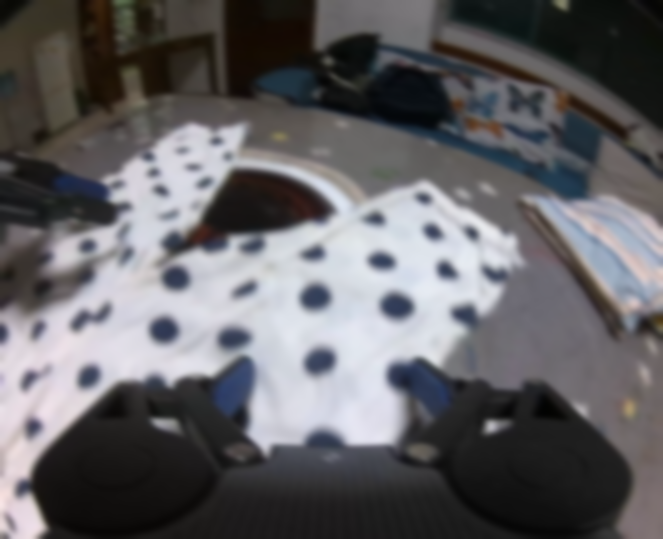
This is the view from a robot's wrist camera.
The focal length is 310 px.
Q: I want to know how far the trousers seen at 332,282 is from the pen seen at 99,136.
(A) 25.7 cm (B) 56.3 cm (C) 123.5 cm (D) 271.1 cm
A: B
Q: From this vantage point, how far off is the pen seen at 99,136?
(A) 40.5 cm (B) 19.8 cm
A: A
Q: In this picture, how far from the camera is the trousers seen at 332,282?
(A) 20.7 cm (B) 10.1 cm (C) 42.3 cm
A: A
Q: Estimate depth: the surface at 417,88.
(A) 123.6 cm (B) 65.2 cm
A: A
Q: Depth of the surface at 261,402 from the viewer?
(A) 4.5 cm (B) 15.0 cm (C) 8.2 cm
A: B
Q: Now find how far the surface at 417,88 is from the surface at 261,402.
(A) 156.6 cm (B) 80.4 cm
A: A
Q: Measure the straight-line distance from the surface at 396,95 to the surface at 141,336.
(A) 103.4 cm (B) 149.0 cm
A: B
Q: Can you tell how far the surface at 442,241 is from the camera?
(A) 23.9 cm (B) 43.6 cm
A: A
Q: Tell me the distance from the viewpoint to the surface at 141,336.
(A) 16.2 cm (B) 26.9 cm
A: A
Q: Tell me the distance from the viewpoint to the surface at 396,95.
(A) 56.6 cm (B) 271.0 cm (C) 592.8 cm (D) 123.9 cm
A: D
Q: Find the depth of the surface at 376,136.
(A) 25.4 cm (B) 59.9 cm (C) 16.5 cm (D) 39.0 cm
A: D
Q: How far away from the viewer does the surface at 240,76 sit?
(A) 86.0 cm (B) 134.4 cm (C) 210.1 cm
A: C
